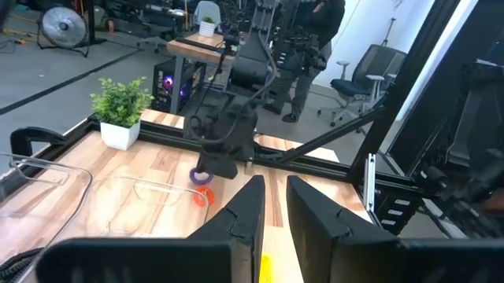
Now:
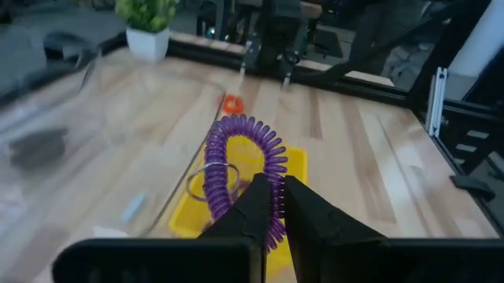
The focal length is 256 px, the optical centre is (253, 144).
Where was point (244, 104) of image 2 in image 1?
[215, 195]
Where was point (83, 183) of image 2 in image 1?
out of view
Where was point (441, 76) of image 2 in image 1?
[371, 160]
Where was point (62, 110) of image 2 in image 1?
[39, 220]
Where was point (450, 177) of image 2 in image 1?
hidden
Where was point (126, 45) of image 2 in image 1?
[95, 129]
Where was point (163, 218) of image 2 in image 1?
out of view
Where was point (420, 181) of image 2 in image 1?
hidden
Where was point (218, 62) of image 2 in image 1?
[186, 146]
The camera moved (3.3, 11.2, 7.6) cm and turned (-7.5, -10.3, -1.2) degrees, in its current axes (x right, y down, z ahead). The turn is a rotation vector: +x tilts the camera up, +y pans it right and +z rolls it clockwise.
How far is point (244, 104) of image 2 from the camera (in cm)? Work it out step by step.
In image 1: (215, 195)
Lens distortion: small
Corrected for the turn = (215, 195) rotated by (7.5, 10.3, 1.2) degrees = (261, 160)
Parallax in y = 160 − 104 = 56 px
Pixels from centre = 160 − 144 = 16 px
Depth = (focal length × move down − pixels from centre × move ahead) ÷ parallax = (256 × 11.2 − 16 × 7.6) ÷ 56 = (2867.2 − 121.6) ÷ 56 = 2745.6 ÷ 56 = 49.0 cm
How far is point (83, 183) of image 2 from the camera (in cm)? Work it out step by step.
In image 1: out of view, so can't triangulate
Depth by eye ≈ 29.5 cm
